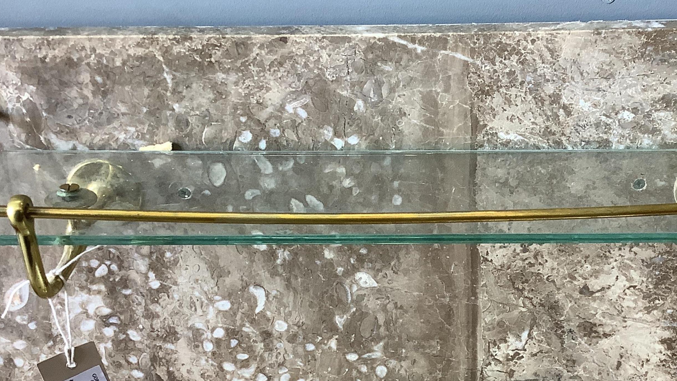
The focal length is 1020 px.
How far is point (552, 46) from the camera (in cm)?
63.4
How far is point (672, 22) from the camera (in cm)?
63.4
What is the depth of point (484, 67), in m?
0.639
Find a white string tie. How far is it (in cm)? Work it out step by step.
Pixel: (61, 325)
Endpoints: (47, 271), (68, 368)
Apparent span = √((68 - 47)² + (368 - 271)²) = 99 px
Actual span ≈ 6.7 cm
Distance = focal length × actual span / apparent span = 1020 × 6.7 / 99 = 69.0 cm
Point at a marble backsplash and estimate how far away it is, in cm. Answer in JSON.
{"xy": [419, 311], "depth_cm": 70.8}
